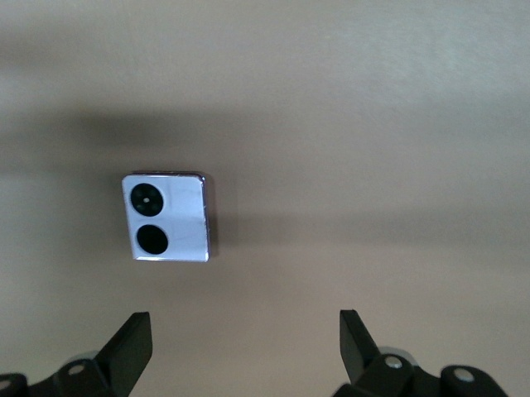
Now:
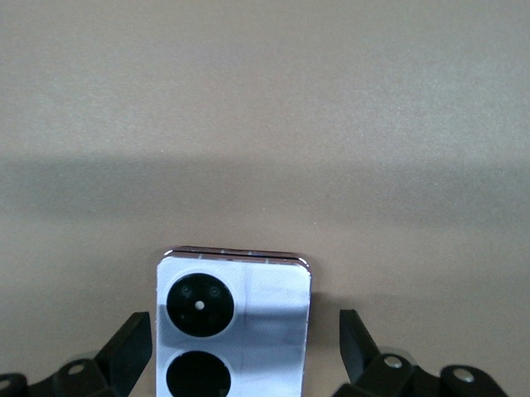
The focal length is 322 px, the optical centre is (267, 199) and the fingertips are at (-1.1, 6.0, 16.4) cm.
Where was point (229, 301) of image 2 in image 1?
[161, 197]
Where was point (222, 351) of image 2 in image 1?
[162, 224]
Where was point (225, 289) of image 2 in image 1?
[158, 191]
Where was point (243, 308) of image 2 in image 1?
[168, 201]
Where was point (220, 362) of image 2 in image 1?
[162, 230]
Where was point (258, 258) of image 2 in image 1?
[175, 174]
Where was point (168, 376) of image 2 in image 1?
[137, 238]
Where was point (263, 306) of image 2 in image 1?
[179, 199]
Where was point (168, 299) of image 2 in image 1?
[130, 197]
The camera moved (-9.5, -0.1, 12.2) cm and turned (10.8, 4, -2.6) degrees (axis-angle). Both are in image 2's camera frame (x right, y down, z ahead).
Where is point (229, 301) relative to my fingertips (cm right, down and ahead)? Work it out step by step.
Match in image 1: (161, 197)
Lens distortion: small
Corrected for the turn = (161, 197) rotated by (-10.8, -4, 2.6) degrees = (132, 254)
Shift in x = 132 - 229 = -97 px
Pixels from centre = 132 - 267 = -135 px
Depth = (focal length * move right - pixels from centre * move ahead) / shift = (322 * (-9.5) - (-135) * 12.2) / (-97) = (-3059 - (-1647)) / (-97) = -1412 / (-97) = 14.6 cm
Right of the camera = (x - centre x) * depth / focal length = (229 - 267) * 14.6 / 322 = -1.7 cm
Down from the camera = (y - centre y) * depth / focal length = (301 - 199) * 14.6 / 322 = 4.6 cm
Offset = (right, down, depth) - fingertips = (-1.7, 4.6, 14.6) - (-1.1, 6.0, 16.4) = (-0.6, -1.4, -1.8) cm
Is that point where the fingertips would close? maybe
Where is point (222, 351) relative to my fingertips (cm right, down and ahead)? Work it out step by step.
Match in image 1: (162, 224)
Lens distortion: small
Corrected for the turn = (162, 224) rotated by (-10.8, -4, 2.6) degrees = (130, 283)
Shift in x = 130 - 222 = -92 px
Pixels from centre = 130 - 267 = -137 px
Depth = (focal length * move right - pixels from centre * move ahead) / shift = (322 * (-9.5) - (-137) * 12.2) / (-92) = (-3059 - (-1671.4)) / (-92) = -1387.6 / (-92) = 15.1 cm
Right of the camera = (x - centre x) * depth / focal length = (222 - 267) * 15.1 / 322 = -2.1 cm
Down from the camera = (y - centre y) * depth / focal length = (351 - 199) * 15.1 / 322 = 7.1 cm
Offset = (right, down, depth) - fingertips = (-2.1, 7.1, 15.1) - (-1.1, 6.0, 16.4) = (-1.0, 1.1, -1.3) cm
Is that point where the fingertips would close? maybe
